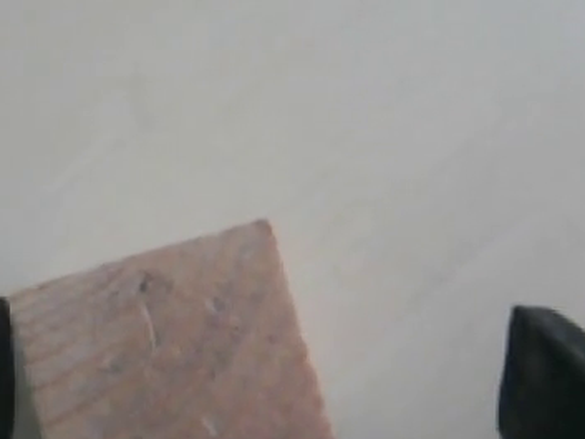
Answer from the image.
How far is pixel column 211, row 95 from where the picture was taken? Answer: 15.6 cm
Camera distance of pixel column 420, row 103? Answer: 16.4 cm
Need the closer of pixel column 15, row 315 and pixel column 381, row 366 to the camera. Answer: Pixel column 15, row 315
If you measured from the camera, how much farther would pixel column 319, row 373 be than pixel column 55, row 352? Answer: 4.8 cm
